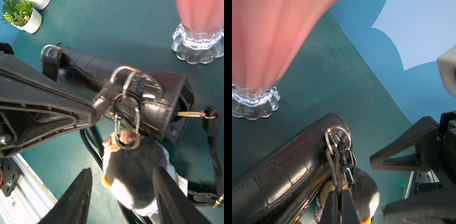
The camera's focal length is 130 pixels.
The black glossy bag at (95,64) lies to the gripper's left.
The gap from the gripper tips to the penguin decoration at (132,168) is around twenty-five millimetres.
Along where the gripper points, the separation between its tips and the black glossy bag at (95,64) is ninety-six millimetres.
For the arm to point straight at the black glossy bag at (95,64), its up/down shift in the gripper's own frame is sixty-six millimetres up.
